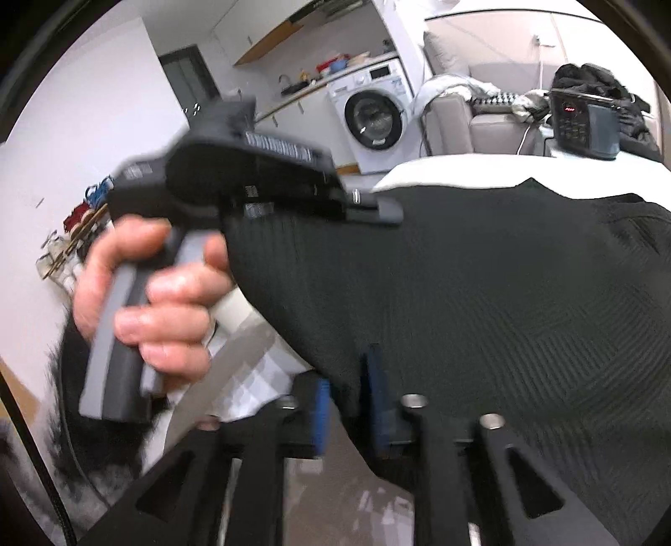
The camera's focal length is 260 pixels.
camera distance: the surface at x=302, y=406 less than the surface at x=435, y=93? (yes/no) Yes
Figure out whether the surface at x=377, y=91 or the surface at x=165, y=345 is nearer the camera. The surface at x=165, y=345
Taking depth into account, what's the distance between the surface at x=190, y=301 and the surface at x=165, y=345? Roughly 2.5 cm
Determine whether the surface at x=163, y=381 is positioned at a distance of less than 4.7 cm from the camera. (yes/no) No
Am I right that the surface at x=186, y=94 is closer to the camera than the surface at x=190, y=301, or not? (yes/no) No
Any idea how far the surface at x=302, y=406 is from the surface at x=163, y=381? Roughly 7.6 cm
